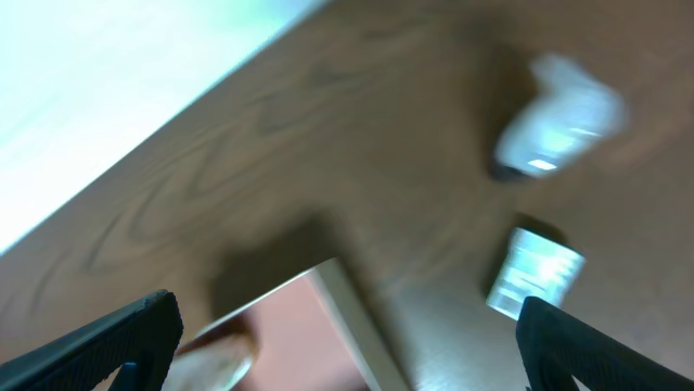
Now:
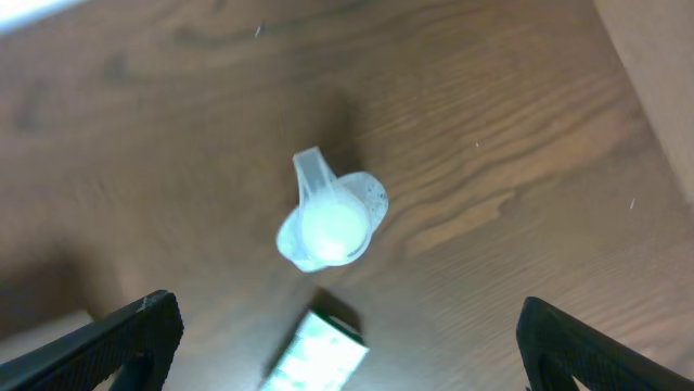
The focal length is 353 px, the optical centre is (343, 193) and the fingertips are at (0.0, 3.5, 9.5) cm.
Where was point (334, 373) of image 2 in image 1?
[555, 279]
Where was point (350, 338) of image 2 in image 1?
[565, 248]
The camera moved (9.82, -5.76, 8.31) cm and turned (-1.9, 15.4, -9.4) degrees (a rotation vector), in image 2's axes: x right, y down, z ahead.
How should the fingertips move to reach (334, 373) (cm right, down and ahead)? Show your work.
Match in image 1: (555, 279)
Lens distortion: small
Without the rotation = (555, 279) rotated by (1.9, -15.4, 9.4) degrees = (427, 281)
Parallax in x = 427 - 334 = 93 px
Pixels from centre = 427 - 343 = 84 px
Depth = (focal length * move right - pixels from centre * move ahead) / parallax = (353 * 9.82 - 84 * 8.31) / 93 = (3466.46 - 698.04) / 93 = 2768.42 / 93 = 29.8 cm
Right of the camera = (x - centre x) * depth / focal length = (334 - 343) * 29.8 / 353 = -0.8 cm
Down from the camera = (y - centre y) * depth / focal length = (373 - 193) * 29.8 / 353 = 15.2 cm
Offset = (right, down, depth) - fingertips = (-0.8, 15.2, 29.8) - (0.0, 3.5, 9.5) = (-0.8, 11.7, 20.3) cm
Between the fingers? no
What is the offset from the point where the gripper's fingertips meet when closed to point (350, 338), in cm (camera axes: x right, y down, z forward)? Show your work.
Match in image 1: (565, 248)
Lens distortion: small
Without the rotation = (565, 248) rotated by (1.9, -15.4, 9.4) degrees = (440, 255)
Parallax in x = 440 - 350 = 90 px
Pixels from centre = 440 - 343 = 97 px
Depth = (focal length * move right - pixels from centre * move ahead) / parallax = (353 * 9.82 - 97 * 8.31) / 90 = (3466.46 - 806.07) / 90 = 2660.39 / 90 = 29.6 cm
Right of the camera = (x - centre x) * depth / focal length = (350 - 343) * 29.6 / 353 = 0.6 cm
Down from the camera = (y - centre y) * depth / focal length = (338 - 193) * 29.6 / 353 = 12.2 cm
Offset = (right, down, depth) - fingertips = (0.6, 12.2, 29.6) - (0.0, 3.5, 9.5) = (0.6, 8.7, 20.1) cm
Between the fingers? no
